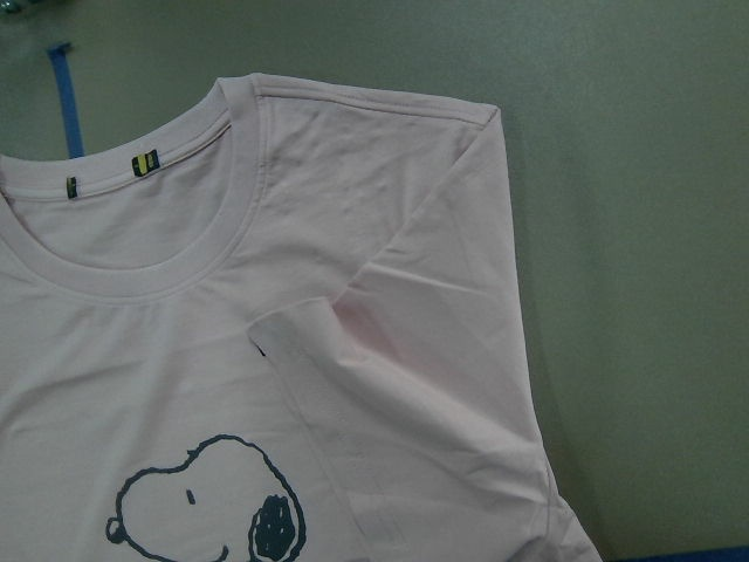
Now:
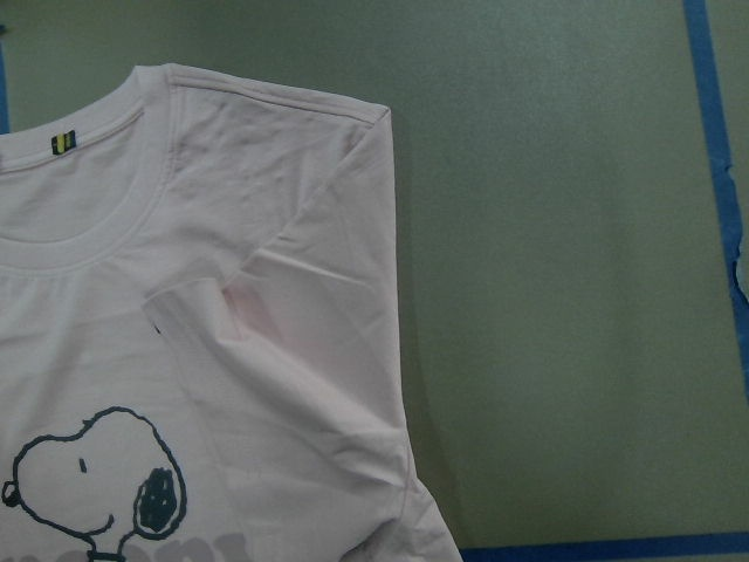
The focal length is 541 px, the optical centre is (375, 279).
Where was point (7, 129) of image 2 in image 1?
[81, 152]
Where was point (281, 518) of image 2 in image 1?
[411, 540]
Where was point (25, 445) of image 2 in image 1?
[127, 480]
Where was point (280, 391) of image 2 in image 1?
[401, 410]
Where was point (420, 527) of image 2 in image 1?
[566, 543]
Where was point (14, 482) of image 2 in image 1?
[118, 519]
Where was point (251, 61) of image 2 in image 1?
[343, 66]
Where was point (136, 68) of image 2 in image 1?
[218, 80]
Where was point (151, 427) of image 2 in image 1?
[262, 454]
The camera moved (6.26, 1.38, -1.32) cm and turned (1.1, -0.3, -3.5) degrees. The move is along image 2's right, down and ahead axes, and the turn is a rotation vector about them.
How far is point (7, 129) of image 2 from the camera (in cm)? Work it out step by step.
Same point in image 1: (81, 152)
Lens distortion: small
Without the rotation = (81, 152) rotated by (-1.1, 0.3, 3.5) degrees = (94, 146)
Disparity in x = 94 - 7 = 87 px
Pixels from centre = 94 - 375 = -281 px
Depth = (focal length * move right - pixels from centre * move ahead) / disparity = (541 * 6.26 - (-281) * (-1.32)) / 87 = (3386.66 - 370.92) / 87 = 3015.74 / 87 = 34.7 cm
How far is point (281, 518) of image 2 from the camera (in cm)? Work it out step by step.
Same point in image 1: (411, 540)
Lens distortion: small
Without the rotation = (411, 540) rotated by (-1.1, 0.3, 3.5) degrees = (398, 555)
Disparity in x = 398 - 281 = 117 px
Pixels from centre = 398 - 375 = 23 px
Depth = (focal length * move right - pixels from centre * move ahead) / disparity = (541 * 6.26 - 23 * (-1.32)) / 117 = (3386.66 - (-30.36)) / 117 = 3417.02 / 117 = 29.2 cm
